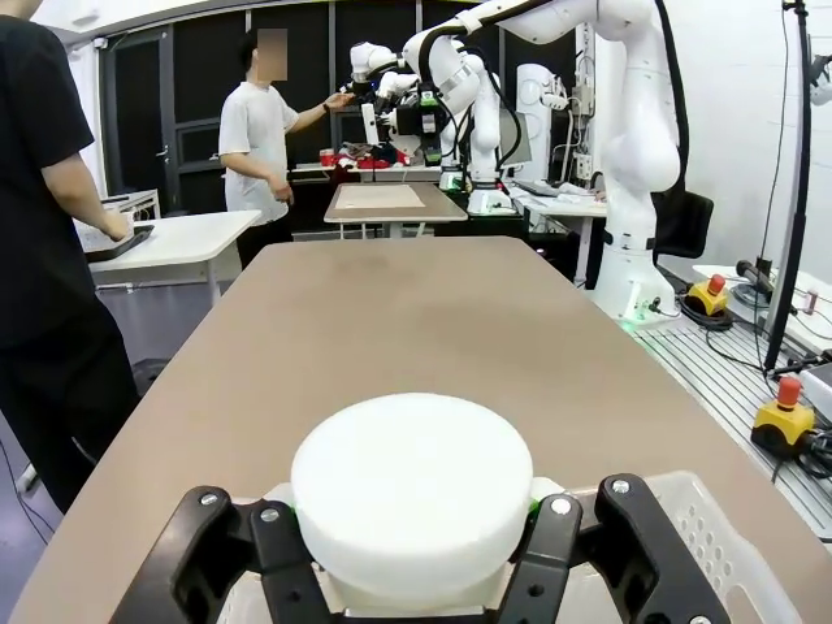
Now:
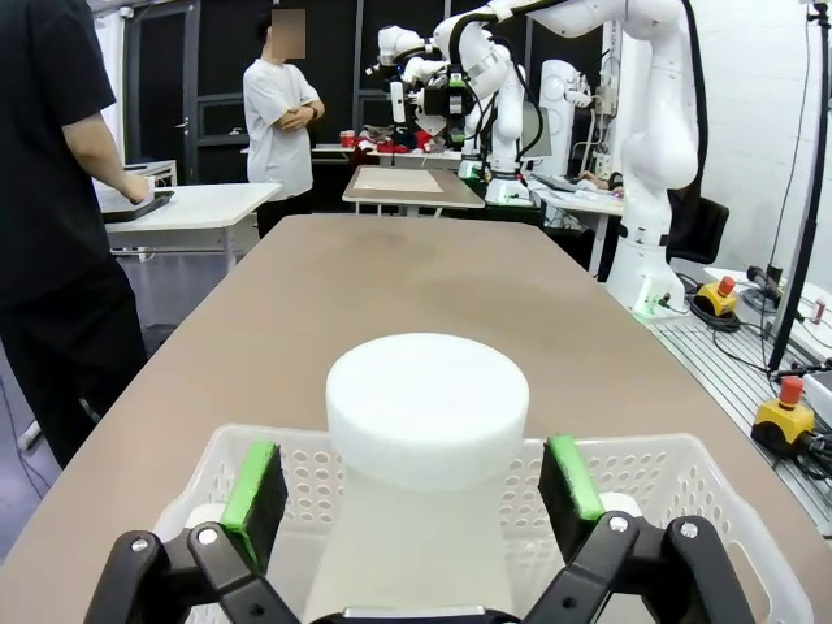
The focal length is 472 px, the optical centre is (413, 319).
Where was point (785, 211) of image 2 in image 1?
[773, 201]
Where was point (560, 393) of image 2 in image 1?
[553, 422]
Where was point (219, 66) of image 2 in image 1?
[194, 92]
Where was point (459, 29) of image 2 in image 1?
[428, 45]
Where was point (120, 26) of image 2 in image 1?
[94, 57]
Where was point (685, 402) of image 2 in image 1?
[682, 420]
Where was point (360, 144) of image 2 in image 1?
[340, 162]
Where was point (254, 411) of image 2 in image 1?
[241, 465]
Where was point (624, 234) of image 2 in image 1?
[609, 241]
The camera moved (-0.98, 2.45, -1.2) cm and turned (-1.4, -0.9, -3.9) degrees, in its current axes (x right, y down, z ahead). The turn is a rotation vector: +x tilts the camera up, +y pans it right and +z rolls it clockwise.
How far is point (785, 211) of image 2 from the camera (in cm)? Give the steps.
Match in image 1: (773, 201)
Lens distortion: too large to triangulate
Depth by eye ≈ 206.1 cm
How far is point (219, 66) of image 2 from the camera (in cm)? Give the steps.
Match in image 1: (194, 92)
Lens distortion: too large to triangulate
Depth by eye ≈ 417.1 cm
